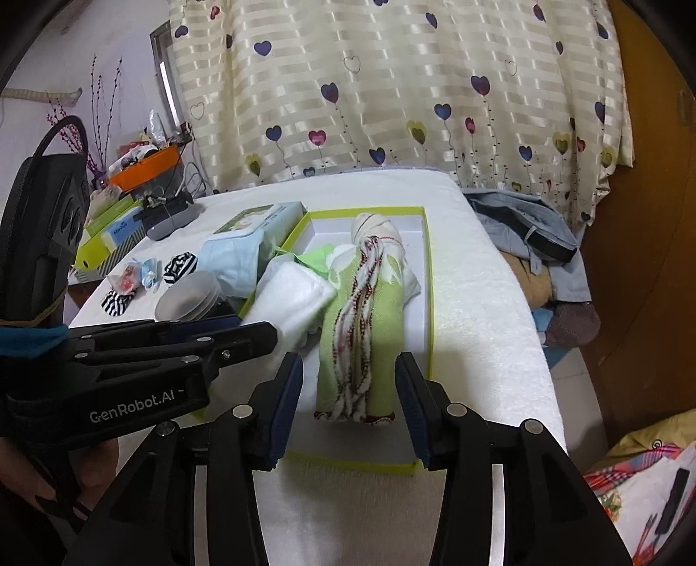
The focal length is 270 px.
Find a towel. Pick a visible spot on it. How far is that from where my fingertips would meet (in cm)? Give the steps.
Where the fingertips would meet: at (348, 365), depth ≈ 12.9 cm
Towel: at (370, 274), depth ≈ 15.5 cm
Forward = object depth - fingertip depth = 15.5 - 12.9 = 2.6 cm
Right of the fingertips ≈ 1.3 cm
Down from the fingertips ≈ -4.7 cm
Distance = √(forward² + right² + down²) = √(2.6² + 1.3² + (-4.7)²) = 5.5 cm
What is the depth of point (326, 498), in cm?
12.6
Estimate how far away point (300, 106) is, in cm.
60.2
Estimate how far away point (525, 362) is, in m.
0.166
